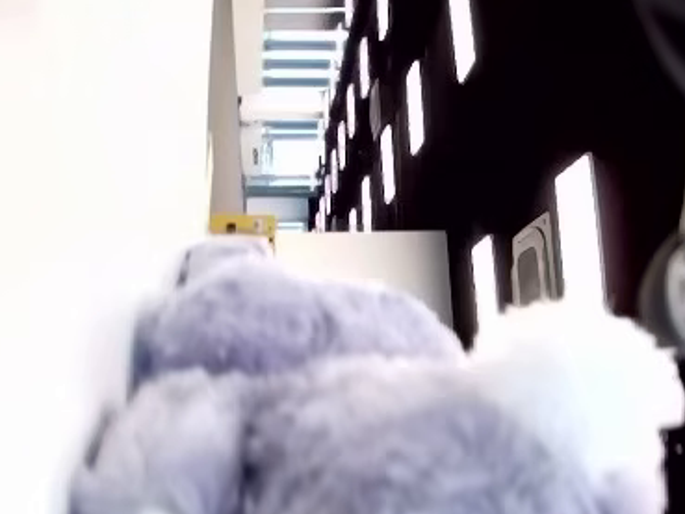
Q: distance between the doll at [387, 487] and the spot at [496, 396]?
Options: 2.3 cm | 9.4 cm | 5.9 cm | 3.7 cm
3.7 cm

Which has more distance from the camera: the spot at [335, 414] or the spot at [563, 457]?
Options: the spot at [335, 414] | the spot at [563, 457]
the spot at [335, 414]

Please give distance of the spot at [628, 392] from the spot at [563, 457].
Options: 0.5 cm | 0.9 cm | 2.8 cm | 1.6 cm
2.8 cm

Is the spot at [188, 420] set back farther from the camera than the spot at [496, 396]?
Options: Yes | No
Yes

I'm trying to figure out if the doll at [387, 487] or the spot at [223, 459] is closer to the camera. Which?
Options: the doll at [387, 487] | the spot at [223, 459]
the doll at [387, 487]

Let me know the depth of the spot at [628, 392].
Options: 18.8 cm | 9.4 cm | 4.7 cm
18.8 cm

